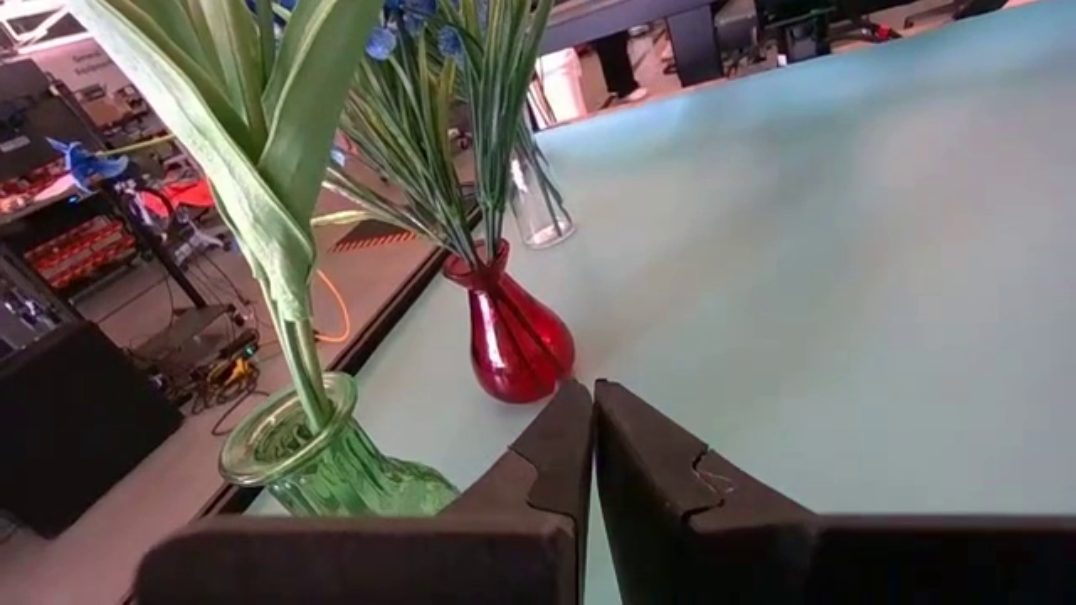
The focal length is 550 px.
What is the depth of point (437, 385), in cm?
40.6
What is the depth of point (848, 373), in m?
0.279
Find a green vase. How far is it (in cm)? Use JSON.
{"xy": [327, 473], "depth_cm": 18.1}
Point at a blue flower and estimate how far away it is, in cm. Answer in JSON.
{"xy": [387, 47], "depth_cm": 26.7}
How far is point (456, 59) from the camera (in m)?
0.268
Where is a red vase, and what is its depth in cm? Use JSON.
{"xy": [522, 336], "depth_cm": 33.9}
